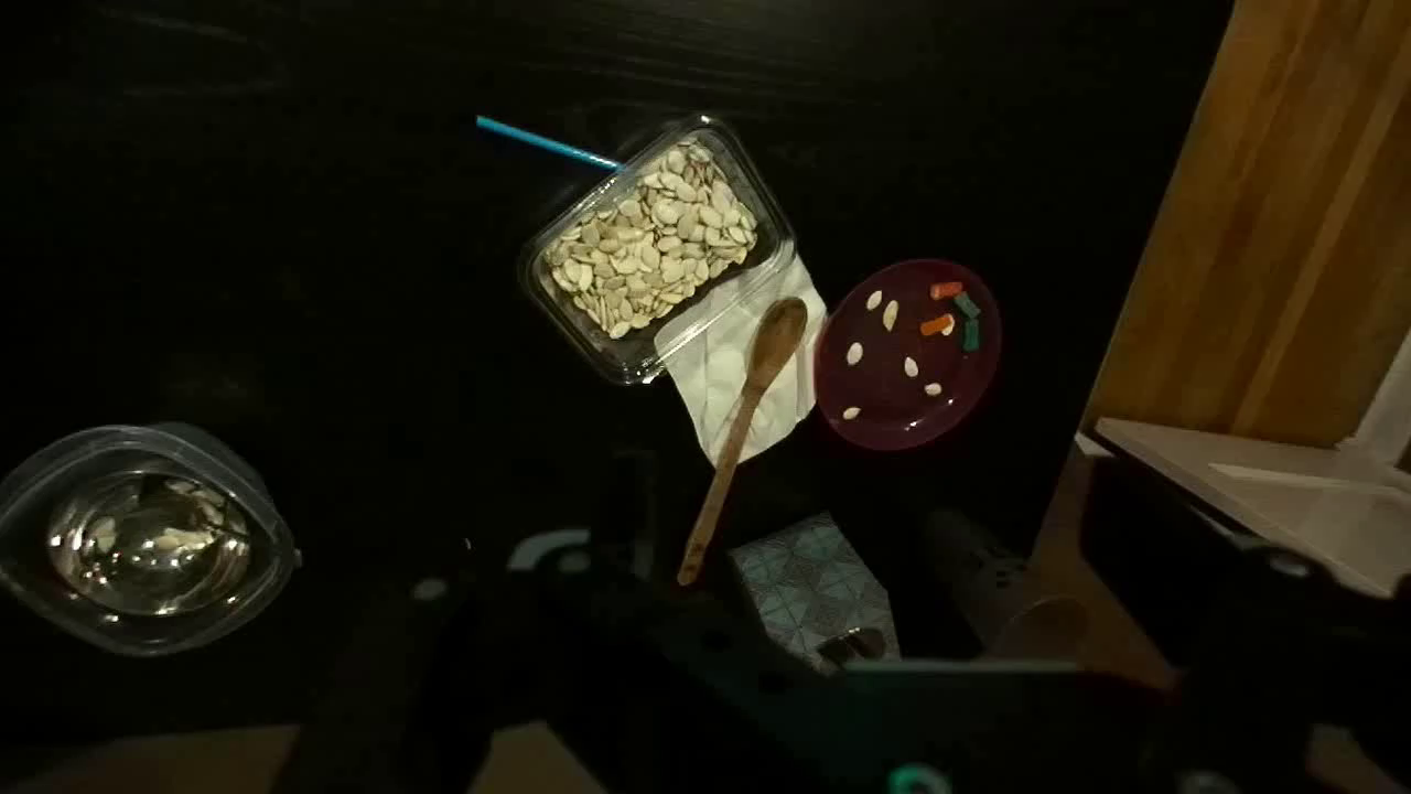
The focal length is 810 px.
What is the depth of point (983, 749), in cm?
8.4
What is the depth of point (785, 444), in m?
0.76
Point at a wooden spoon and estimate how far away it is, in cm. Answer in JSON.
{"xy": [776, 343], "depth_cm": 70.9}
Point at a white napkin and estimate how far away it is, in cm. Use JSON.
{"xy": [715, 368], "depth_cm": 70.6}
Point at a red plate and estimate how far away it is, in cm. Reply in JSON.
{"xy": [882, 412], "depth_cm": 78.3}
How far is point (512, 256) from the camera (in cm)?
62.0
